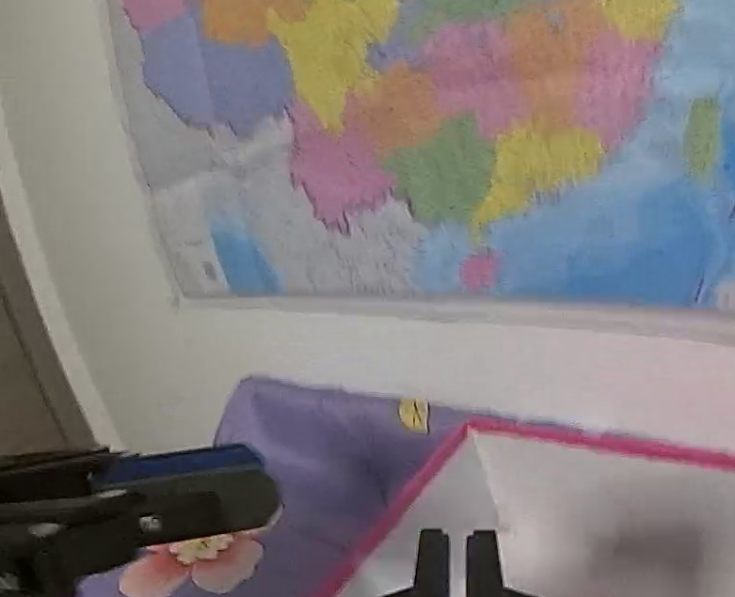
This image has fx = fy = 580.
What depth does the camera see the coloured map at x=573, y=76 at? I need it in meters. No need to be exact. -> 0.30
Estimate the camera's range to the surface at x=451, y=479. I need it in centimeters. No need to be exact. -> 34
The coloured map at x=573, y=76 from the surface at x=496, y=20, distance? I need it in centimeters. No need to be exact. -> 6
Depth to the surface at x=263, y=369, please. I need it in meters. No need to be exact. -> 0.68
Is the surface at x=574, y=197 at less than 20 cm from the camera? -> No
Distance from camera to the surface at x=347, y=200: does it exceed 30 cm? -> Yes
